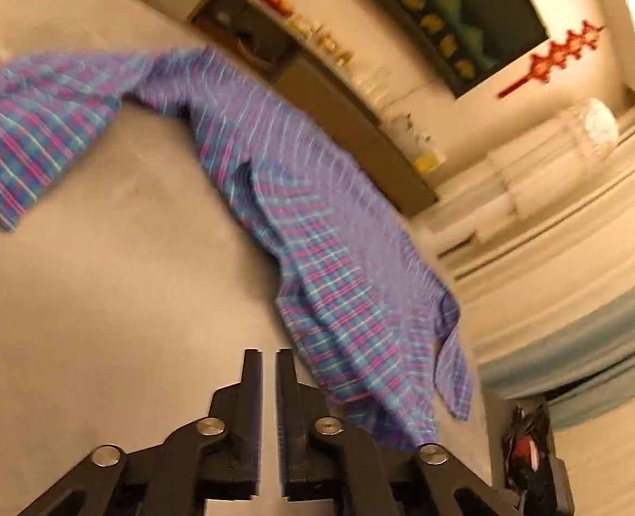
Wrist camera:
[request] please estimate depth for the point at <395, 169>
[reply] 190.8 centimeters
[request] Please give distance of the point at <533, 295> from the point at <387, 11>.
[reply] 187.7 centimeters
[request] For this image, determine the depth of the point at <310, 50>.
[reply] 139.3 centimeters
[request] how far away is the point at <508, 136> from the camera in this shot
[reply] 208.8 centimeters
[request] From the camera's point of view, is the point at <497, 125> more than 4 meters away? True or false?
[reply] False
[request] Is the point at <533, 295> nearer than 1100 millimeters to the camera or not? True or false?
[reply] False
